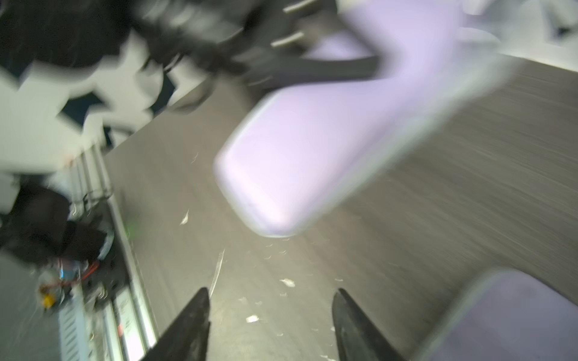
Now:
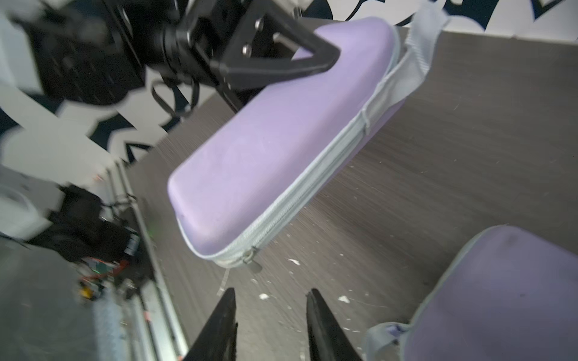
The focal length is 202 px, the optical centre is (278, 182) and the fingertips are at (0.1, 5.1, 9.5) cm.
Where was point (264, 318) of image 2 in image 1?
[252, 344]
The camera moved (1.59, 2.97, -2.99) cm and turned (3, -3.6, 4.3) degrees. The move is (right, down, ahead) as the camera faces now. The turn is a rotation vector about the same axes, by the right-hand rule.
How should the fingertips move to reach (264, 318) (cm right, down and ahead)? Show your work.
In image 1: (252, 344)
Lens distortion: small
Corrected for the turn = (252, 344) rotated by (-3, 3.6, -4.3) degrees = (277, 362)
Disparity in y = 362 − 318 = 44 px
Pixels from centre = 362 − 182 = 180 px
Depth = (focal length × move down − pixels from centre × move ahead) ÷ disparity = (202 × 2.97 − 180 × (-2.99)) ÷ 44 = (599.94 − (-538.2)) ÷ 44 = 1138.14 ÷ 44 = 25.9 cm
Right of the camera ≈ -1.8 cm
Down from the camera ≈ 16.3 cm
Offset = (right, down, depth) − fingertips = (-1.8, 16.3, 25.9) − (0.1, 5.1, 9.5) = (-1.9, 11.2, 16.4) cm
Between the fingers? no
